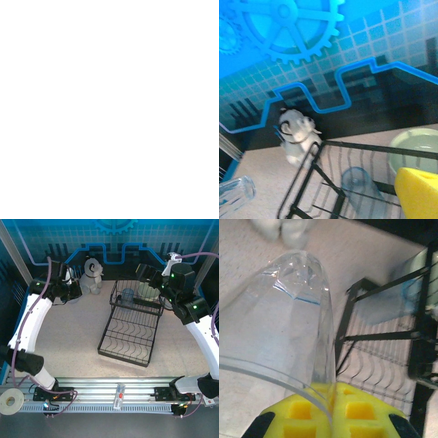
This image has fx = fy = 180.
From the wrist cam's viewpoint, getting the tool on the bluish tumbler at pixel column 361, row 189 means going down.
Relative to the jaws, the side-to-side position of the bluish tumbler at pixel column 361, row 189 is 12 cm right.
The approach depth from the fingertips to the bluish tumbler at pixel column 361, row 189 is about 20 cm.
